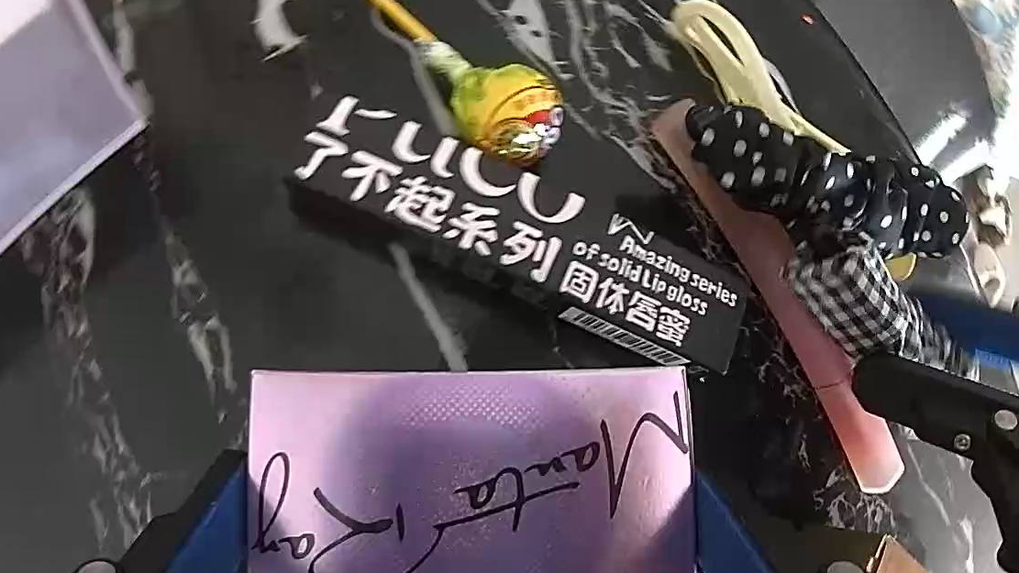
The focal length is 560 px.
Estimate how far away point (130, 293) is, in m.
0.131
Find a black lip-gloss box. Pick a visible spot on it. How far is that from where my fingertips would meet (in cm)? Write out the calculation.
Where the fingertips would meet: at (464, 447), depth ≈ 13.1 cm
Black lip-gloss box: at (521, 232), depth ≈ 12.5 cm
Forward = object depth − fingertip depth = 12.5 − 13.1 = -0.6 cm
Right of the fingertips ≈ 1.3 cm
Down from the fingertips ≈ -5.0 cm
Total distance = √(forward² + right² + down²) = √((-0.6)² + 1.3² + (-5.0)²) = 5.2 cm
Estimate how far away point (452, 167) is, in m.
0.127
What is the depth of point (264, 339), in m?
0.133
